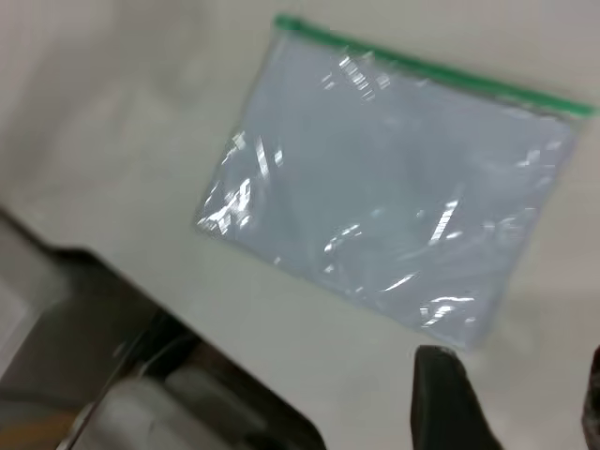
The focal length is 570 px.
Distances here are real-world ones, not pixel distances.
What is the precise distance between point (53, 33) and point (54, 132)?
0.125 m

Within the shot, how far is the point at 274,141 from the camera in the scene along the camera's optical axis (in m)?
0.591

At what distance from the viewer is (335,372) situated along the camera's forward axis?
54.9 cm

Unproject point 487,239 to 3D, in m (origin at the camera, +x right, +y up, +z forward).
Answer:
(0.173, -0.009, 0.515)

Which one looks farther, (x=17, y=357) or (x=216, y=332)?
(x=17, y=357)

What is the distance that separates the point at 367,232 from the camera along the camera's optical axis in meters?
0.550

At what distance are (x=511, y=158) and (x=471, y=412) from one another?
0.458 m

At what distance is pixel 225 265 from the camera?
597 millimetres

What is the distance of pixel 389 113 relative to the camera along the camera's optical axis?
55.5 centimetres

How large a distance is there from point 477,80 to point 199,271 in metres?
0.334

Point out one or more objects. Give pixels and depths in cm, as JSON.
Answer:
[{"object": "bag", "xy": [394, 178], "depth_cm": 54.7}]

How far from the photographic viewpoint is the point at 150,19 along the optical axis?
65.7 centimetres

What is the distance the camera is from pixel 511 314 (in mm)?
504

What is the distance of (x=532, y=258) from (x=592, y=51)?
0.188 metres

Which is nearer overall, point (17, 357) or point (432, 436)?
point (432, 436)

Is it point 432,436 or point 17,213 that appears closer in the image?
point 432,436

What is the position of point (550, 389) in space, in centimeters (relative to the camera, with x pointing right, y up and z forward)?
(21.7, -13.6, 48.9)

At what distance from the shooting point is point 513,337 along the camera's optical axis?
0.502 m
